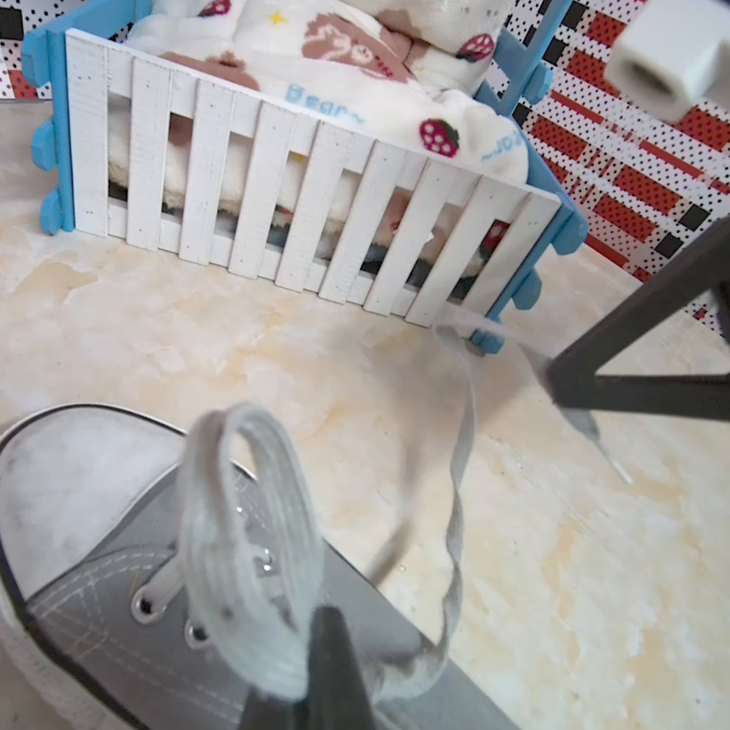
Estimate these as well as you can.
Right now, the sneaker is 60 millimeters from the gripper tips.
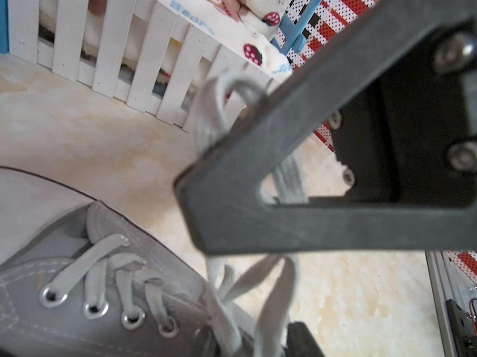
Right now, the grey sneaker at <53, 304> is 80 millimeters from the gripper tips.
